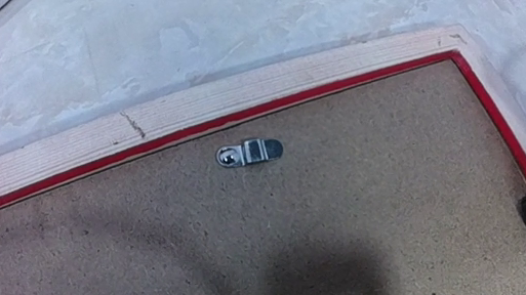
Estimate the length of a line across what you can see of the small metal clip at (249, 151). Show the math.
Actual size: about 2.4 cm
Opposite edges: (216, 158), (282, 146)
Size in pixels = sqrt((282 - 216)^2 + (158 - 146)^2) = 67 px
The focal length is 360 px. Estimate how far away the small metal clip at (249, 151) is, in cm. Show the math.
Distance from the camera = focal length * actual size / size in pixels = 360 * 2.4 / 67 = 12.9 cm
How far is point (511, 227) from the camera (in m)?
0.14
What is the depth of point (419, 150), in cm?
14.4
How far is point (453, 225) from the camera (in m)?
0.13
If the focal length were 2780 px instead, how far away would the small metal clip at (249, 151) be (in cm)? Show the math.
Distance from the camera = focal length * actual size / size in pixels = 2780 * 2.4 / 67 = 99.6 cm
